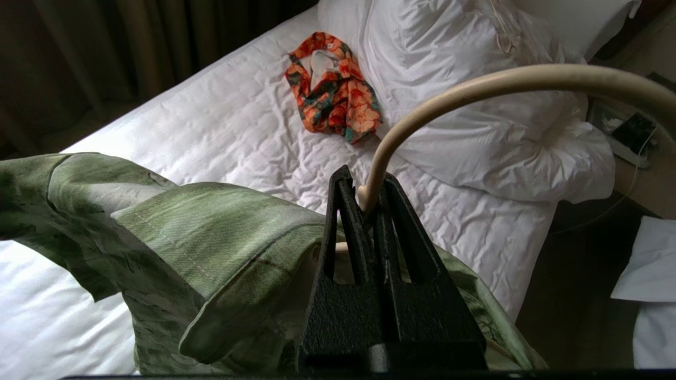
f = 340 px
Operator: Determine whether the orange floral garment is wider than 4 inches. Yes or no?
Robot: yes
